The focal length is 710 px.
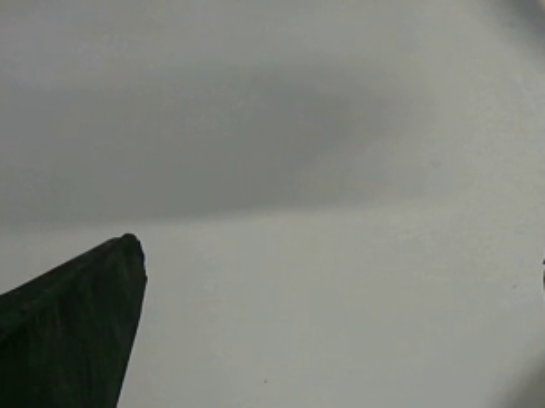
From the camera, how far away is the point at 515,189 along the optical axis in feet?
0.715

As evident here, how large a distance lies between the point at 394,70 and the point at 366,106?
0.047 ft

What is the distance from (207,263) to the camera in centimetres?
25.1

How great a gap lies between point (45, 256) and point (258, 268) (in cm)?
7.3

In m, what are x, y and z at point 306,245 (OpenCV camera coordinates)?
(0.012, 0.014, 0.241)

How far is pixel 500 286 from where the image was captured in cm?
24.3

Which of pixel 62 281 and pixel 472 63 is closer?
pixel 62 281

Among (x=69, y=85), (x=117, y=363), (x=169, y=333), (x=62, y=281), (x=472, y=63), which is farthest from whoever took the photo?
(x=169, y=333)

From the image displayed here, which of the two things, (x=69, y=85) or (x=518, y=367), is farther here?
(x=518, y=367)

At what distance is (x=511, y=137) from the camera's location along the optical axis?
0.207m

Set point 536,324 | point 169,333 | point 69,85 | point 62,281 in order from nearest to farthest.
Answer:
point 62,281, point 69,85, point 536,324, point 169,333

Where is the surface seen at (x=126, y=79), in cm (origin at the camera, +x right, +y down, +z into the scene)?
(-4.2, -3.6, 21.1)

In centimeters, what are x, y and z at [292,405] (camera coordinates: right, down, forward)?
(0.9, 8.1, 29.2)

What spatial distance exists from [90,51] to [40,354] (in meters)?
0.119

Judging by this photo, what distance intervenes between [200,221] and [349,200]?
0.165 ft

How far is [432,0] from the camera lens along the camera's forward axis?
0.608 ft

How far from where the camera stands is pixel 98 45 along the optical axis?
20.6 centimetres

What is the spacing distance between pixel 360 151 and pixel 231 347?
0.101 m

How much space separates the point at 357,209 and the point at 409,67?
0.174 ft

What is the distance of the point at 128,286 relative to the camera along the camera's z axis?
0.481 feet

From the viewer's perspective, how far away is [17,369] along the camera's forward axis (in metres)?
0.103

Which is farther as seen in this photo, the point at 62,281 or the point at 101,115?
the point at 101,115

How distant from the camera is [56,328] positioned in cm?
11.5
